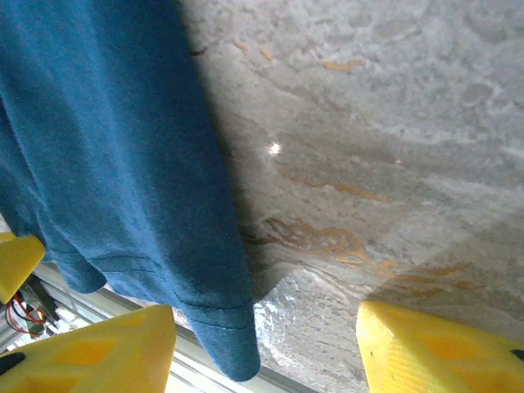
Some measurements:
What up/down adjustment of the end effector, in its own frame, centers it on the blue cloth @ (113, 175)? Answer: It's 3 centimeters up.
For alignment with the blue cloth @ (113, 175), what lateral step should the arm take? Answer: Estimate: 5 centimeters to the left.
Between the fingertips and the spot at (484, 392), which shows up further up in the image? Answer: In the image, the fingertips appear further up.
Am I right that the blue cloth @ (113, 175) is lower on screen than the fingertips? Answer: No.
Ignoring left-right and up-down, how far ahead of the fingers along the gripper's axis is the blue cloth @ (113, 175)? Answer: 4 centimeters forward.
